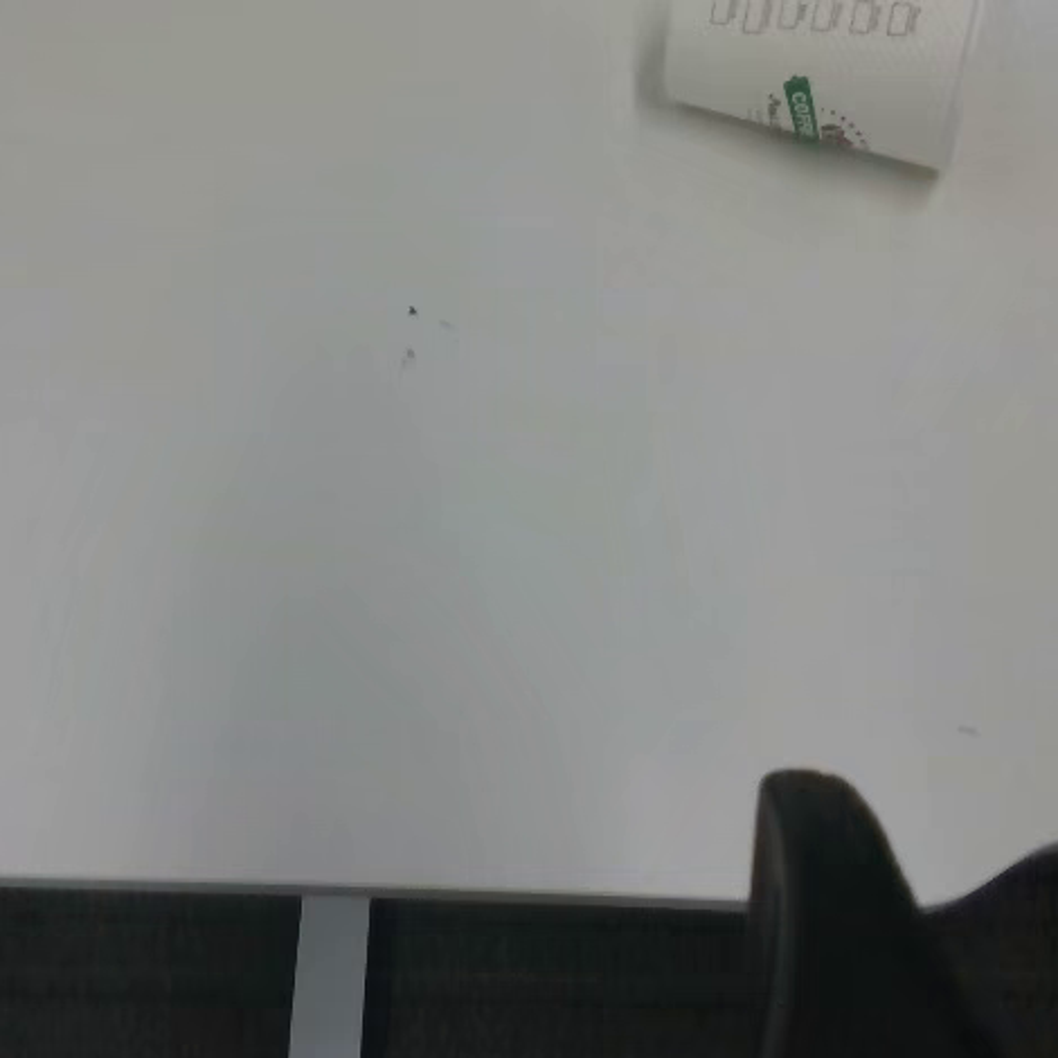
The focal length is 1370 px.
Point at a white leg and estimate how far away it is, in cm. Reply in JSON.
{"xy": [332, 991], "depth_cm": 132.3}
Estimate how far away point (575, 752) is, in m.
0.502
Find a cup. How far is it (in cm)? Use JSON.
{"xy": [816, 77], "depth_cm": 55.7}
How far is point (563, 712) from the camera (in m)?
0.508
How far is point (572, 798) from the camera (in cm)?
49.4
